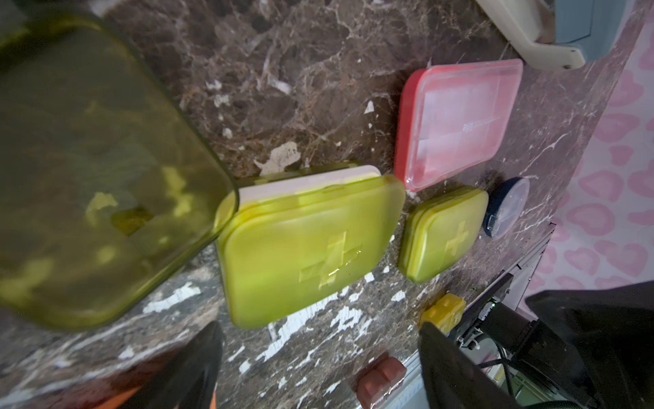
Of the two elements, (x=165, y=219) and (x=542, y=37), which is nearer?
(x=165, y=219)

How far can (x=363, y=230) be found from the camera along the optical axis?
0.416 feet

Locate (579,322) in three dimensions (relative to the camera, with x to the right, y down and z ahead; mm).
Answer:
(171, 73, 149)

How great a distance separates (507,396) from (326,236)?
0.077 m

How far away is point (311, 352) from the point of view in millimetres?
189

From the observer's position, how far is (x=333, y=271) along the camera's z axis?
0.128 metres

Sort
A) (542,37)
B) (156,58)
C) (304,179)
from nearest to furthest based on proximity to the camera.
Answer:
(156,58) → (304,179) → (542,37)

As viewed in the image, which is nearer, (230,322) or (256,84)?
(256,84)

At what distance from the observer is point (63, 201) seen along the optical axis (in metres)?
0.077

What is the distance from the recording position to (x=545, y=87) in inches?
9.59

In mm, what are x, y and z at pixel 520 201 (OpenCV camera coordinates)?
(242, -2, 274)

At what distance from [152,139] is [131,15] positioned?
35 mm

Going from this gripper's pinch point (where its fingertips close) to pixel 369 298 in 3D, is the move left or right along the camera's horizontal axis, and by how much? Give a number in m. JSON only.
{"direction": "right", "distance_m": 0.045}

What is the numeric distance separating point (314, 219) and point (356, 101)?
2.58 inches

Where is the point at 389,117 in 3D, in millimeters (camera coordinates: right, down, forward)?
(43, -50, 140)

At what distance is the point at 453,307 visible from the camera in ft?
0.944

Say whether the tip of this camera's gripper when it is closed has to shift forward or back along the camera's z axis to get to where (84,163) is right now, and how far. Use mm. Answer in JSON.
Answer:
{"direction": "back", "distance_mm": 20}

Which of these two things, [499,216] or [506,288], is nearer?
[499,216]

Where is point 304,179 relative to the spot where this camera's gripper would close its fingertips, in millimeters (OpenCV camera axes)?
(-7, -61, 13)

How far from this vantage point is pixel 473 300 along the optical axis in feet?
1.333

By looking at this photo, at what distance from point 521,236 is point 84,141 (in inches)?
22.81

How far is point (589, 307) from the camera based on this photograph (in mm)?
124

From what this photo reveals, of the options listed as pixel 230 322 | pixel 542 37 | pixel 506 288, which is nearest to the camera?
pixel 230 322

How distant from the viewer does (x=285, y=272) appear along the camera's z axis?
10.8 centimetres

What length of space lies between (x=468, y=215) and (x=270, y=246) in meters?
0.189

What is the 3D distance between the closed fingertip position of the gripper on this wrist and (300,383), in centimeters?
14.2

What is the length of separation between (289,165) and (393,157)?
78mm
